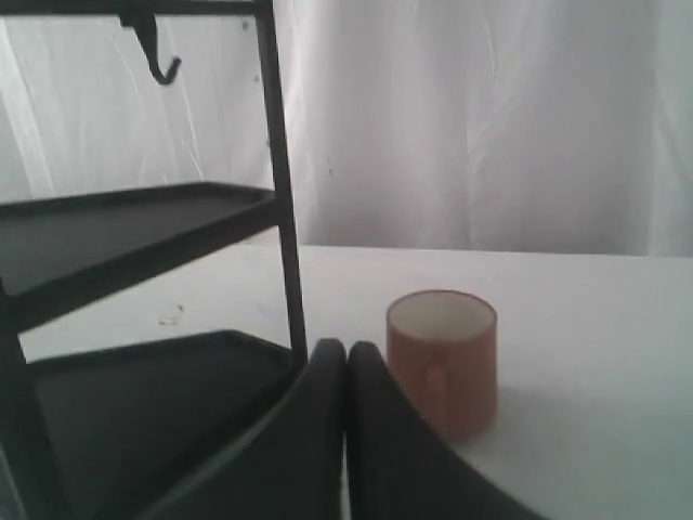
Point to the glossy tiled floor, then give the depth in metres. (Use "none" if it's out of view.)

none

Say which is nearer to the lens: the spot at pixel [425, 106] or the spot at pixel [53, 274].

The spot at pixel [53, 274] is nearer.

Where in the image can you see the pink mug? (Use "none" if it's out of view.)

[443, 363]

